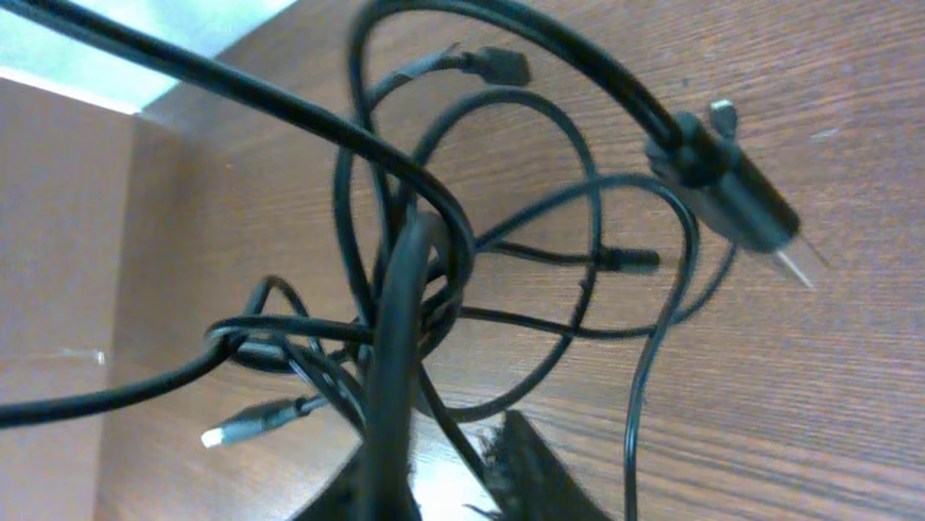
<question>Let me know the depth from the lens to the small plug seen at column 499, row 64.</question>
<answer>approx. 324 millimetres</answer>
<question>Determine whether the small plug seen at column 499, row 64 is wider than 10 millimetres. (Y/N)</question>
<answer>Y</answer>
